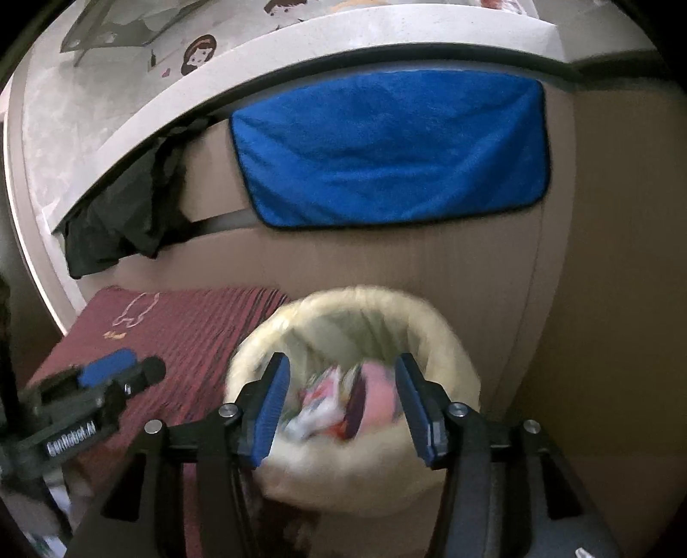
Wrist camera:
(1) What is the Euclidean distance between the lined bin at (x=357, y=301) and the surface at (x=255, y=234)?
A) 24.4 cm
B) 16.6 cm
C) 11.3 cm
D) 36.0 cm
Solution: B
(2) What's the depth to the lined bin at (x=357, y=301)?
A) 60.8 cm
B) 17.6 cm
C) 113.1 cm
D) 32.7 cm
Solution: D
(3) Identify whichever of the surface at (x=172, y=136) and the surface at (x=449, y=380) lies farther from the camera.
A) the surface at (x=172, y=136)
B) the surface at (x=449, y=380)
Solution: A
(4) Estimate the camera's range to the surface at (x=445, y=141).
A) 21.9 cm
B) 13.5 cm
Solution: A
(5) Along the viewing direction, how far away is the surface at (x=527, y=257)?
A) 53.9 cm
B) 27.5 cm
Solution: B
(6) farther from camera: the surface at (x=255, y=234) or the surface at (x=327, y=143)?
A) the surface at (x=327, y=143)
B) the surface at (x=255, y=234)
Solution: B
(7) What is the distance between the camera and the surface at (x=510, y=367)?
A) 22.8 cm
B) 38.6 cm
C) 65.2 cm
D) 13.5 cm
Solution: B
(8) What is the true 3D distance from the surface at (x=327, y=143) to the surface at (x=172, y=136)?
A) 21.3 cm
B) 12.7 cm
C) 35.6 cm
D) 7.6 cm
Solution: A
